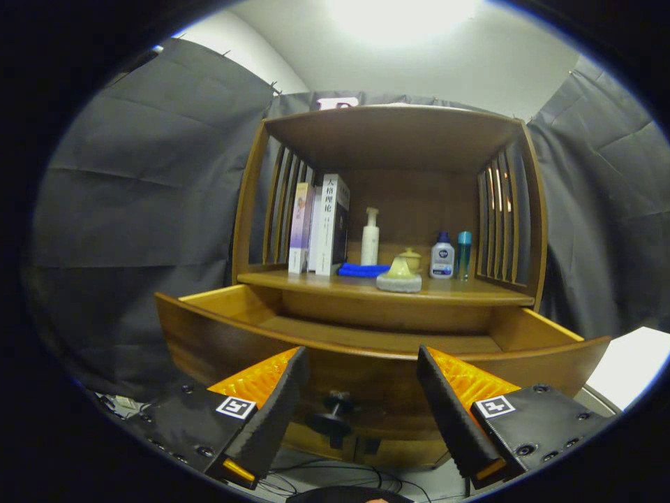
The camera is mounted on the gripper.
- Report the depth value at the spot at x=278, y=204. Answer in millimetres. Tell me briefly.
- From the lens, the spot at x=278, y=204 is about 568 millimetres away.
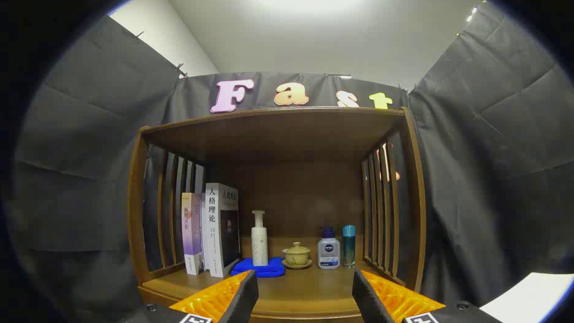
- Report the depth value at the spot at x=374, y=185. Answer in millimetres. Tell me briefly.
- From the lens, the spot at x=374, y=185 is about 511 millimetres away.
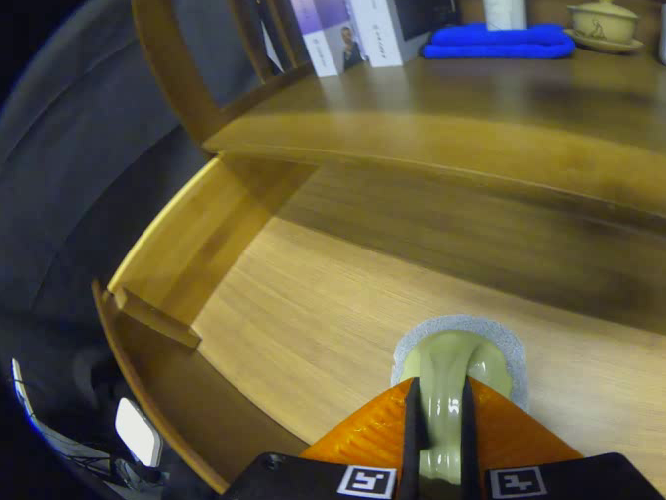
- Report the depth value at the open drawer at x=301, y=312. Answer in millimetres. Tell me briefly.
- From the lens, the open drawer at x=301, y=312 is about 259 millimetres away.
